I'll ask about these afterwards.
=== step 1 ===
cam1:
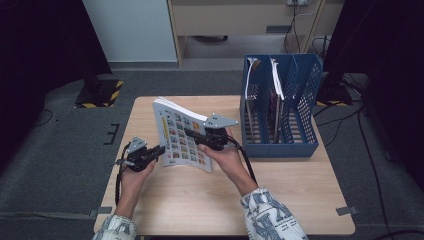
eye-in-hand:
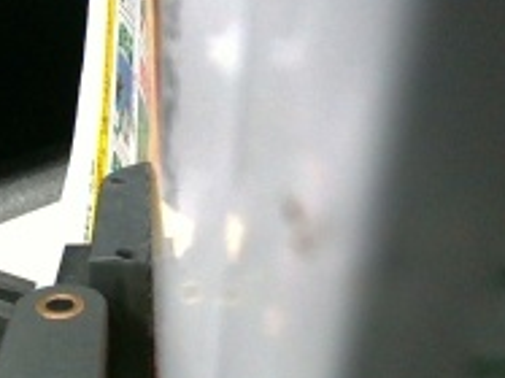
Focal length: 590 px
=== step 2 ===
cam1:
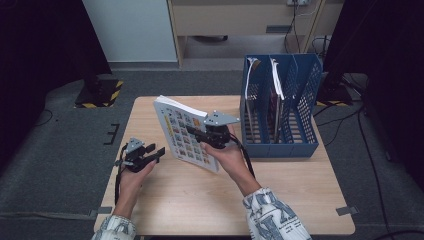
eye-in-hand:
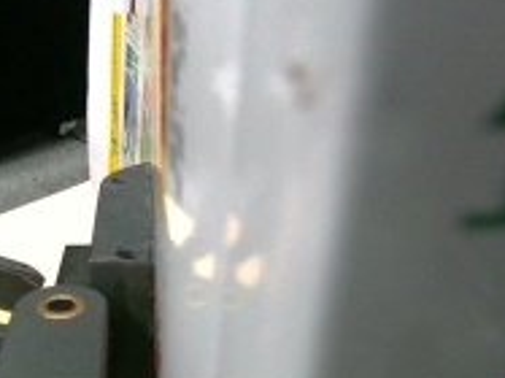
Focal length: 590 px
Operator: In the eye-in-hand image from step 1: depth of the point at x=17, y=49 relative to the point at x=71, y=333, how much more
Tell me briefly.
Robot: 117.5 cm, approximately.
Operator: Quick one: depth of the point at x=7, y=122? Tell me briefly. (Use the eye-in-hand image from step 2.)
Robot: I'd say 138.5 cm.
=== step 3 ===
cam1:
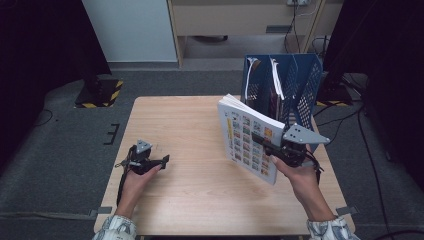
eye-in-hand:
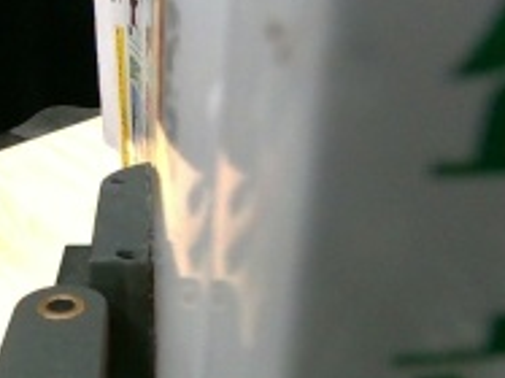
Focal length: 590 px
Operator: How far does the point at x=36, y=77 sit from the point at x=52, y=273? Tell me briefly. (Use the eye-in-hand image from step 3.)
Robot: Best guess: 136.2 cm.
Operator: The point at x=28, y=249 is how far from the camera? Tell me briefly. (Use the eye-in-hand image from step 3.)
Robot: 47.6 cm, roughly.
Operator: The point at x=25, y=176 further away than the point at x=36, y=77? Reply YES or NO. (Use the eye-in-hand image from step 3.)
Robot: NO
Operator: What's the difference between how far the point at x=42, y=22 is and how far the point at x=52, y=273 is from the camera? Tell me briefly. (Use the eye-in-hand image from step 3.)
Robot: Looks like 112.8 cm.
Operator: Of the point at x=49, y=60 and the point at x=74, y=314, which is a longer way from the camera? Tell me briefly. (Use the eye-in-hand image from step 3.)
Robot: The farther one is the point at x=49, y=60.
